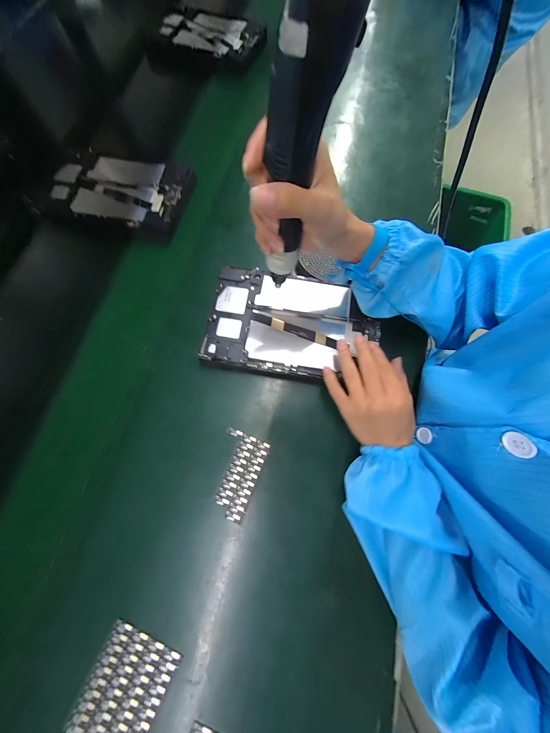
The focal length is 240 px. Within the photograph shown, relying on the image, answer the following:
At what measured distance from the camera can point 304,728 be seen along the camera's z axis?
25.0cm

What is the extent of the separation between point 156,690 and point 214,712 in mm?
65

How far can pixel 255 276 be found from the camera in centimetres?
35.3

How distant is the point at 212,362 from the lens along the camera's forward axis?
1.055ft

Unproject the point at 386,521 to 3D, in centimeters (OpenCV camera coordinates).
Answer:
(11.0, 15.3, 23.2)

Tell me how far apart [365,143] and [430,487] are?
58.5 centimetres

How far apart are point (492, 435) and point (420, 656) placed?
20.4 centimetres

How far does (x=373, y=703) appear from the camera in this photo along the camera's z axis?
0.25 m

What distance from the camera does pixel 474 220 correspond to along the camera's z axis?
62.5 cm

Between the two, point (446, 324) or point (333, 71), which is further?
point (446, 324)

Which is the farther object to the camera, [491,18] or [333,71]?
[491,18]

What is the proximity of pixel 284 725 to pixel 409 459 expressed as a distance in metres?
0.31

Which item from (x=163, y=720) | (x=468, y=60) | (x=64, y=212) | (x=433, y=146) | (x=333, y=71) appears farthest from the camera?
(x=468, y=60)

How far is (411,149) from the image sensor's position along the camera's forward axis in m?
0.45

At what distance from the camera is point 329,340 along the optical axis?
331mm

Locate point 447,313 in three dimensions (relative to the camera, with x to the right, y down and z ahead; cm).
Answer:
(20.8, -6.4, 28.5)

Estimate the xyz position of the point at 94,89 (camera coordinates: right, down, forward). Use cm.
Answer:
(-57.9, -88.9, 75.7)

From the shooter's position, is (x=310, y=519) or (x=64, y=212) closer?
(x=310, y=519)

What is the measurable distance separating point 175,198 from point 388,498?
53.0 centimetres

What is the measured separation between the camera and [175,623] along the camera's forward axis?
0.27 metres

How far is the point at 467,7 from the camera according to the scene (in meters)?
0.62

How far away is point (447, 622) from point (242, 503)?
216 millimetres

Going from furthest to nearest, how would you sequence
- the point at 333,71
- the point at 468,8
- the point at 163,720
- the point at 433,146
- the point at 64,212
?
the point at 468,8 → the point at 433,146 → the point at 64,212 → the point at 163,720 → the point at 333,71
